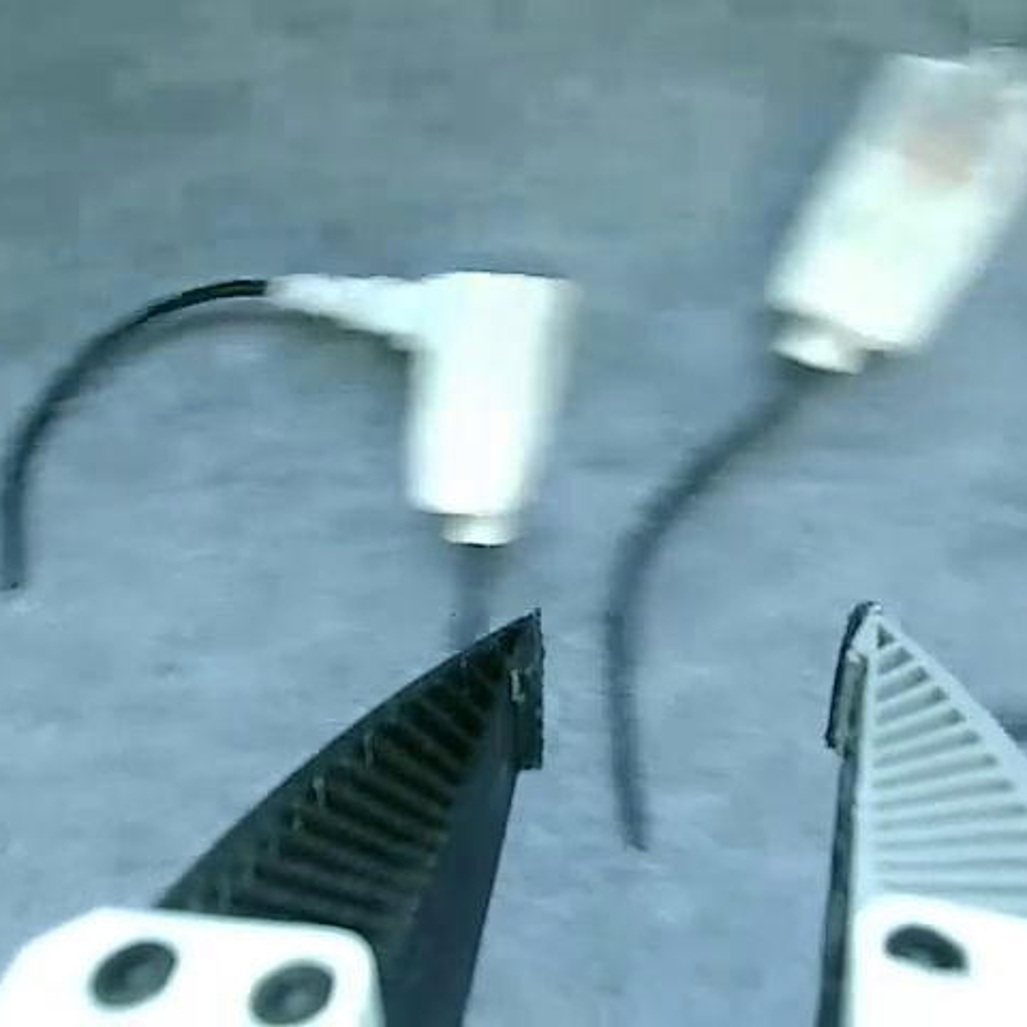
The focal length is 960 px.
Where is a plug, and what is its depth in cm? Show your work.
Pixel: (486, 332)
Edges: (421, 279), (421, 508)
Size in the image = 508 - 279 = 229 px
Actual size ≈ 4.7 cm
Depth = focal length * actual size / size in the image = 960 * 4.7 / 229 = 19.7 cm
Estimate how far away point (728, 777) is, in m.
0.232
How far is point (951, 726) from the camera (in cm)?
10.6
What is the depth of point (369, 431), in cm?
23.1
